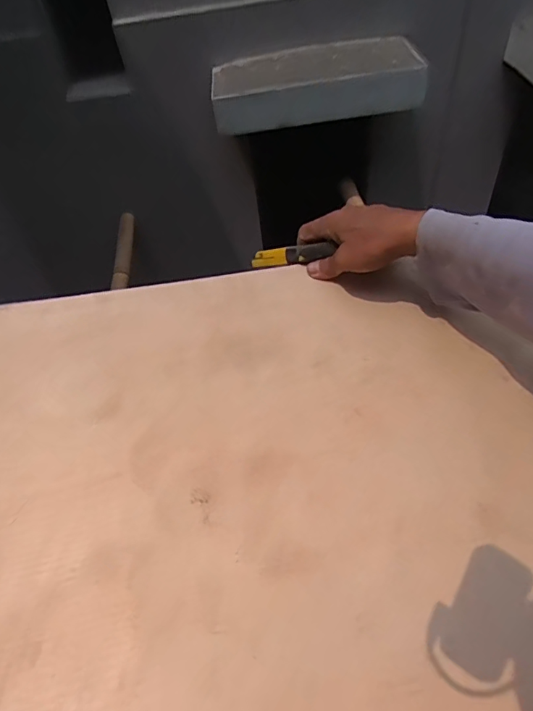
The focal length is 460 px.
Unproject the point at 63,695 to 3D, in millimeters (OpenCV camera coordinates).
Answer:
(-159, 266, 360)

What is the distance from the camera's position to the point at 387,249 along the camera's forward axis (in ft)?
1.433

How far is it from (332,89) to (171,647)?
1.483 meters

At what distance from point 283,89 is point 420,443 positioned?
4.214 ft

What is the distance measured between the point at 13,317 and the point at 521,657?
0.548 meters

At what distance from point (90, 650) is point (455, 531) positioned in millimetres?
332

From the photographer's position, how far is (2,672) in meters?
0.362

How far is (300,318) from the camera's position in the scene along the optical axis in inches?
19.54

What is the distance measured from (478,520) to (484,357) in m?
0.166

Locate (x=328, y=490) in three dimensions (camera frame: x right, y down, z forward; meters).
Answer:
(0.059, 0.128, 0.437)

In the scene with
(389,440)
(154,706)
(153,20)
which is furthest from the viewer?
(153,20)

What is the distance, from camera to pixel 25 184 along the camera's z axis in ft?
5.693

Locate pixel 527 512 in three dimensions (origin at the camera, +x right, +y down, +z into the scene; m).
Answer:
(0.247, 0.149, 0.435)

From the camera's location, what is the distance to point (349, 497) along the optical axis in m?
0.436

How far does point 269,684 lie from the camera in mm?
372

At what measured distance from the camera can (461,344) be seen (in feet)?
1.613

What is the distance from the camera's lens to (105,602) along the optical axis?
386mm

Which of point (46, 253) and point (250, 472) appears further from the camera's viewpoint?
point (46, 253)

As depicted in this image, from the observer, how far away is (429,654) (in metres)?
0.387

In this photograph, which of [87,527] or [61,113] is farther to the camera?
[61,113]

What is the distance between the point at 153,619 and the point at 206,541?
0.072m

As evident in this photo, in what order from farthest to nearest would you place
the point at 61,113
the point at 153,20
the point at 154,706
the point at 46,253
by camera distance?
the point at 46,253, the point at 61,113, the point at 153,20, the point at 154,706

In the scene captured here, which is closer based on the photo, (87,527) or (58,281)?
(87,527)
